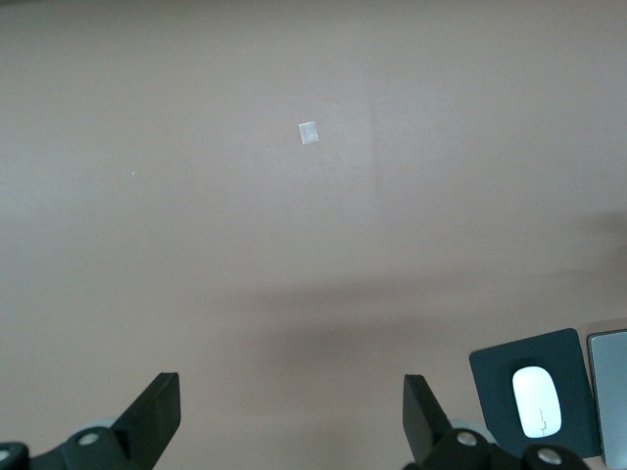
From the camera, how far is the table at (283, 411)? 60.5 cm.
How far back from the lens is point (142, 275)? About 60.1 cm.
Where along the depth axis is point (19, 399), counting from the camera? Approximately 64.0 cm.
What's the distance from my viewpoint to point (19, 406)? Approximately 64.1 cm.
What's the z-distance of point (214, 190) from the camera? Its depth is about 57.9 cm.
